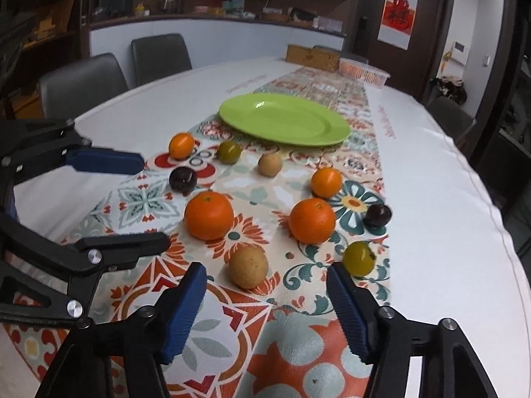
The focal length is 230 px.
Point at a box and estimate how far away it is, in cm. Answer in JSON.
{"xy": [323, 59], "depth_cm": 95.0}
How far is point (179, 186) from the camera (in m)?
0.218
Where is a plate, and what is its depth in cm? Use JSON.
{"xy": [274, 117], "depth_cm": 38.7}
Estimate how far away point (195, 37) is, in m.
1.199
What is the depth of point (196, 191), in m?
0.232
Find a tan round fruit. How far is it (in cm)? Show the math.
Location: (247, 266)
Edge pixels: (242, 247), (254, 287)
Size in pixels = √((254 − 242)² + (287 − 247)²) = 42 px
True size ≈ 2.9 cm
Distance = focal length × true size ÷ size in pixels = 230 × 2.9 ÷ 42 = 15.9 cm
